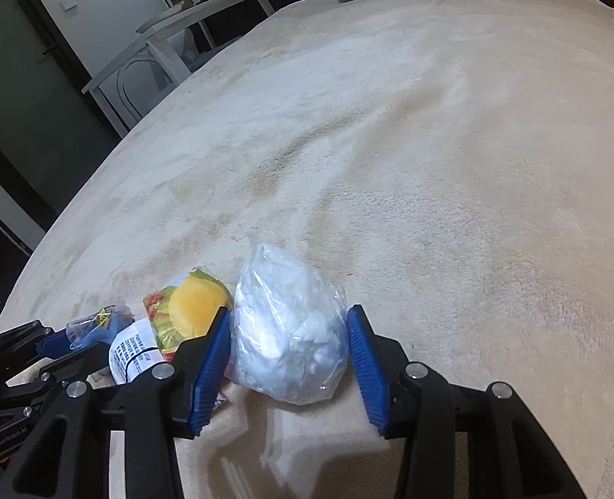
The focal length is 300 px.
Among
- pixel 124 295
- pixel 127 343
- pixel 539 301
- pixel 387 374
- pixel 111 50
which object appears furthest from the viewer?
pixel 111 50

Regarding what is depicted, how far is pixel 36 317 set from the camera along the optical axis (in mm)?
239

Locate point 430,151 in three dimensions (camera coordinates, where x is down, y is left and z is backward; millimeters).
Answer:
(-62, -81, -175)

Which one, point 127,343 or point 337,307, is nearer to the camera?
point 337,307

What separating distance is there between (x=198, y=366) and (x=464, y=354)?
0.330 ft

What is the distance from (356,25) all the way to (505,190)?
0.56m

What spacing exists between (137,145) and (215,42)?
163.9cm

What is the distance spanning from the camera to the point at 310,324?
0.10 meters

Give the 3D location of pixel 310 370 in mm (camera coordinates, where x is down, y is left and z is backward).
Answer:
(41, -2, -95)

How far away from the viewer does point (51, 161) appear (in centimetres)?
95.4

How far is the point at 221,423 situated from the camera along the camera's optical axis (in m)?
0.12

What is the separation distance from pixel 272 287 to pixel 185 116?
1.529 ft

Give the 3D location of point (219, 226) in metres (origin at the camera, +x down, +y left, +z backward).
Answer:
(-0.017, 0.064, -0.213)

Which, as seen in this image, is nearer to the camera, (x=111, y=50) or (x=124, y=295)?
(x=124, y=295)

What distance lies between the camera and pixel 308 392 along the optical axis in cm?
9.9

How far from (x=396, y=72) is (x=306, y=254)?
8.90 inches

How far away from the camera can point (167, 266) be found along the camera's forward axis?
20.8 centimetres

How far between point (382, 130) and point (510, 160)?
9.6 centimetres

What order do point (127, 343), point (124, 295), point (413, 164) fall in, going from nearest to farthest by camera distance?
point (127, 343) < point (413, 164) < point (124, 295)

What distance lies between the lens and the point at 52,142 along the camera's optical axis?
0.94 metres

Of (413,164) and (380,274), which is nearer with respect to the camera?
(380,274)

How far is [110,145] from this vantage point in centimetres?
122.1

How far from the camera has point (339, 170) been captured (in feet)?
0.64
